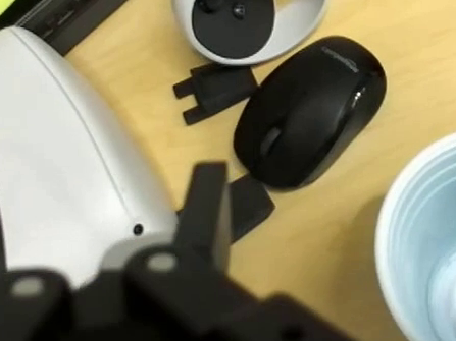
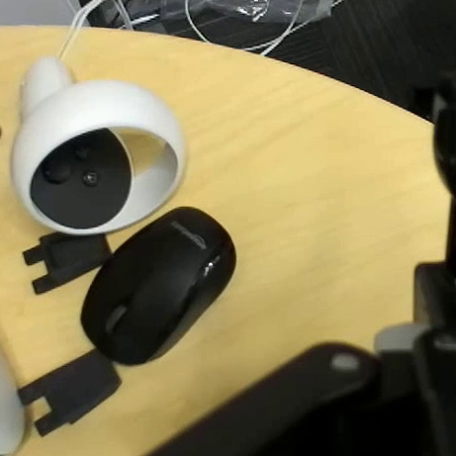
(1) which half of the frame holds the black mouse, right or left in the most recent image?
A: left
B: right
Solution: A
